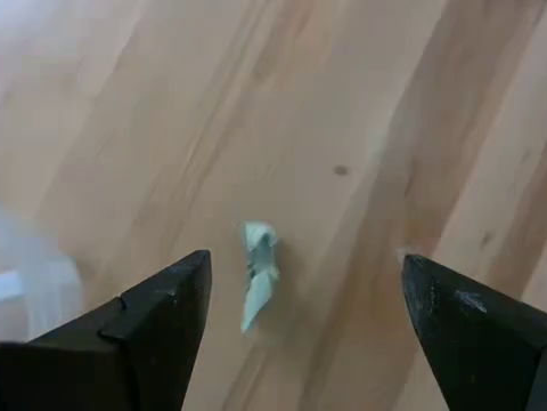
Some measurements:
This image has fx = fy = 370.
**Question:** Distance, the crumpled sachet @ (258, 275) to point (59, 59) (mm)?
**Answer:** 150 millimetres

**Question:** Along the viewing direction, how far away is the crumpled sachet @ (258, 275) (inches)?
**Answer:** 6.7 inches

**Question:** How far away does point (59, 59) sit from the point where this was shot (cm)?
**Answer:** 19.1 centimetres

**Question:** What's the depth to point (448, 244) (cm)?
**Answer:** 16.8 centimetres

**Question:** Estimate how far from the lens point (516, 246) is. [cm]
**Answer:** 16.6 centimetres

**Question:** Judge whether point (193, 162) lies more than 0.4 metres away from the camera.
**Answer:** No

